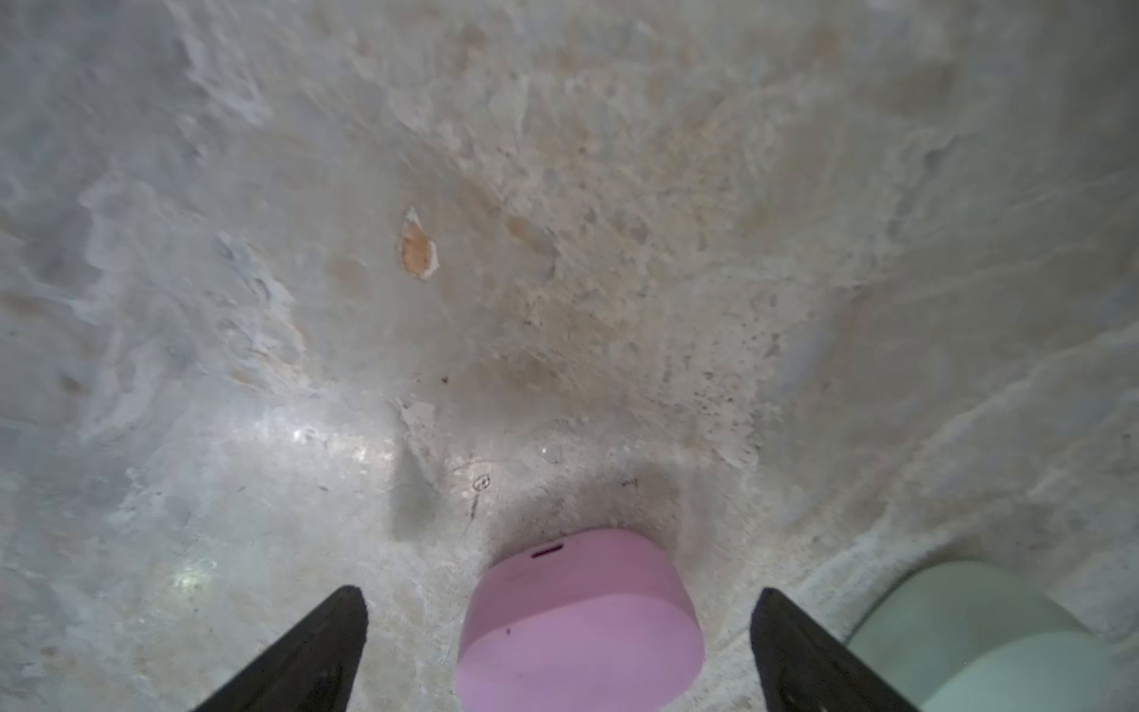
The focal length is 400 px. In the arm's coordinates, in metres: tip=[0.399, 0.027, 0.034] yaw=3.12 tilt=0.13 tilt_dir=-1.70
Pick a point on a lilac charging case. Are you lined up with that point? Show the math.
Lilac charging case: pixel (579, 622)
Going straight down, the gripper lands at: (543, 613)
Error right in the picture: about 0.008 m
Error up in the picture: about 0.003 m
Picture right, in the arm's axes = (cos(yaw), sin(yaw)) = (cos(3.12), sin(3.12)) = (-1.000, 0.022)
Picture up, in the arm's axes = (-sin(yaw), cos(yaw)) = (-0.022, -1.000)
Move = error right * picture right + error up * picture up = 0.008 * (-1.000, 0.022) + 0.003 * (-0.022, -1.000) = (-0.008, -0.003) m
Target = tip + move = (0.399, 0.027) + (-0.008, -0.003) = (0.391, 0.024) m
Length of the move = sqrt((-0.008)^2 + (-0.003)^2) = 0.009 m
Lined up (within 0.02 m)? 0.009 < 0.02, so yes
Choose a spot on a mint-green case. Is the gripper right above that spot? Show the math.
Mint-green case: pixel (986, 635)
Going straight down, the gripper lands at: (543, 613)
Error right in the picture: about 0.106 m
Error up in the picture: about -0.005 m
Picture right, in the arm's axes = (cos(yaw), sin(yaw)) = (cos(3.12), sin(3.12)) = (-1.000, 0.022)
Picture up, in the arm's axes = (-sin(yaw), cos(yaw)) = (-0.022, -1.000)
Move = error right * picture right + error up * picture up = 0.106 * (-1.000, 0.022) + (-0.005) * (-0.022, -1.000) = (-0.106, 0.007) m
Target = tip + move = (0.399, 0.027) + (-0.106, 0.007) = (0.293, 0.034) m
Length of the move = sqrt((-0.106)^2 + 0.007^2) = 0.106 m
Lined up (within 0.02 m)? 0.106 >= 0.02, so no
